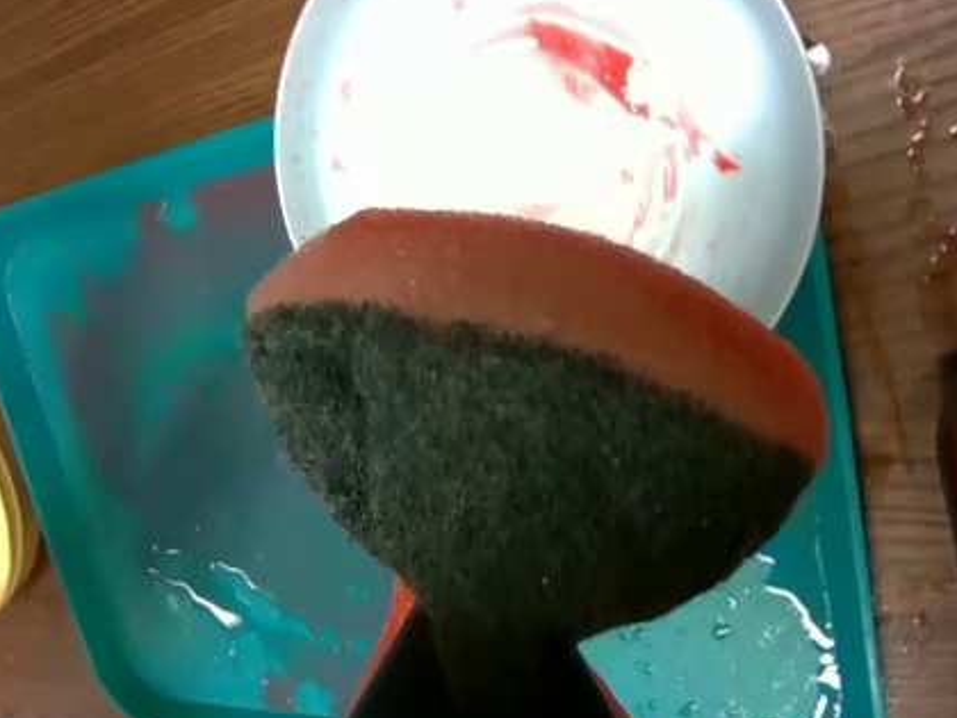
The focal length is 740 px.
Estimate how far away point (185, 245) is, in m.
0.343
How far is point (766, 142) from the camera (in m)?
0.223
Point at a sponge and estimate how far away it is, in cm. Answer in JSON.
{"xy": [550, 418], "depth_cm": 6.8}
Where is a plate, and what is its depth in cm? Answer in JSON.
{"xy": [561, 85], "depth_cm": 24.5}
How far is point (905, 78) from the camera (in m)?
0.222
